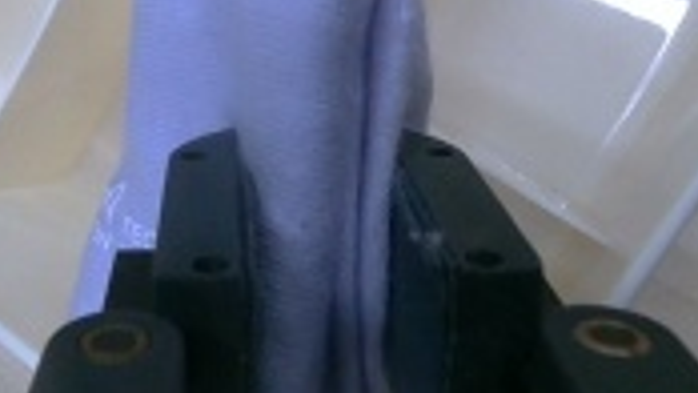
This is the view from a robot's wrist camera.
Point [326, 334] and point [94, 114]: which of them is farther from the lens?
point [94, 114]
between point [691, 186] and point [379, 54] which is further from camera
point [691, 186]
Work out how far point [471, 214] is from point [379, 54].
22 mm
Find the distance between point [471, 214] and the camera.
85 mm
